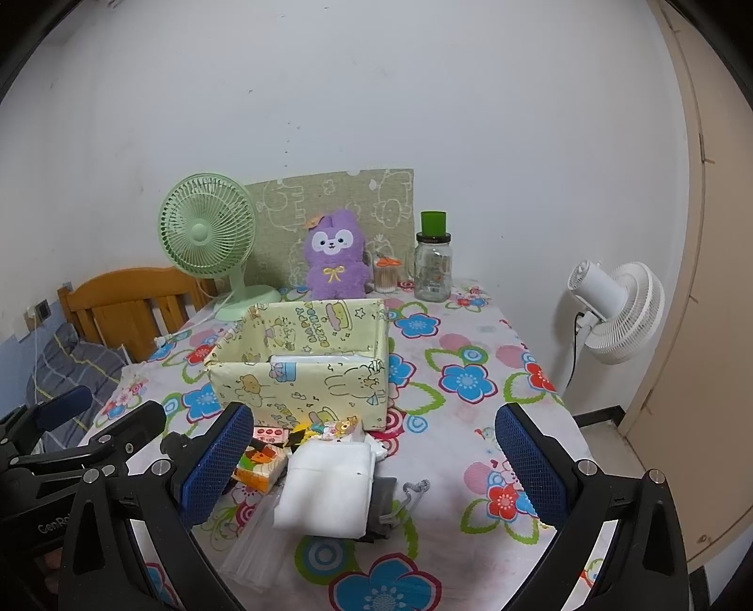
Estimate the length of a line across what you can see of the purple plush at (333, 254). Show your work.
Physical size ≈ 12.9 cm
Edges: (305, 257), (363, 252)
Size in pixels = √((363 − 305)² + (257 − 252)²) = 58 px
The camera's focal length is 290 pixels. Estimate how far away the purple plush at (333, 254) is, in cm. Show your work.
Distance from the camera = focal length × physical size / size in pixels = 290 × 12.9 / 58 = 64.5 cm
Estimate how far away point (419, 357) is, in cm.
43.2
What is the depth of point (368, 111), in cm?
54.0
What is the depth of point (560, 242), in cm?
66.4
